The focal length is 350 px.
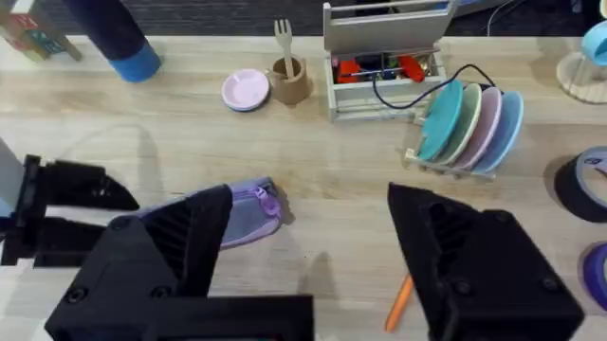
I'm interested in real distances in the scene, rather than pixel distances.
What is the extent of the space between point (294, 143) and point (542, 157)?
0.372 meters

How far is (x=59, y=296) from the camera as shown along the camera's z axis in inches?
18.50

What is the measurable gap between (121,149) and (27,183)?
9.09 inches

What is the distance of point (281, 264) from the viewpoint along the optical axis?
47.1 centimetres

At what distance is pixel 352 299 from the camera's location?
448 millimetres

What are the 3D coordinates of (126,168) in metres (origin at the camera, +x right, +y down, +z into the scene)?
(-0.285, 0.004, 0.547)

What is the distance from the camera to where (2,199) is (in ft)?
1.033

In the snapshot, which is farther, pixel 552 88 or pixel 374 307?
pixel 552 88

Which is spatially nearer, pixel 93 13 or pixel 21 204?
pixel 21 204

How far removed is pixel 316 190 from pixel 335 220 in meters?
0.052

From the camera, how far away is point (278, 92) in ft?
1.835

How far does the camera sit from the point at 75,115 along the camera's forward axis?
0.597 m

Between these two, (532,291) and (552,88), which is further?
(552,88)

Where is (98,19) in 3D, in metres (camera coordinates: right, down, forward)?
(-0.304, -0.213, 0.504)

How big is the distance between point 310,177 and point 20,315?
43.2cm

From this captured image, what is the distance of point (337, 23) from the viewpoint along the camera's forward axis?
0.492 m

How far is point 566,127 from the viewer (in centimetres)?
53.3

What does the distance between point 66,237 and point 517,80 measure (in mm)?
666

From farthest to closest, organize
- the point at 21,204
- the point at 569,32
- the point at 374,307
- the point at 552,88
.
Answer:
1. the point at 569,32
2. the point at 552,88
3. the point at 374,307
4. the point at 21,204

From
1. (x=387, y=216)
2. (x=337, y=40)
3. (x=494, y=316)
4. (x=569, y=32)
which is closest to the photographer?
(x=494, y=316)

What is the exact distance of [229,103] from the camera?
1.872ft

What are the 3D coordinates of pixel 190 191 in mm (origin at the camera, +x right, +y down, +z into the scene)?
(-177, 40, 524)

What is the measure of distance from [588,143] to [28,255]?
2.387 ft
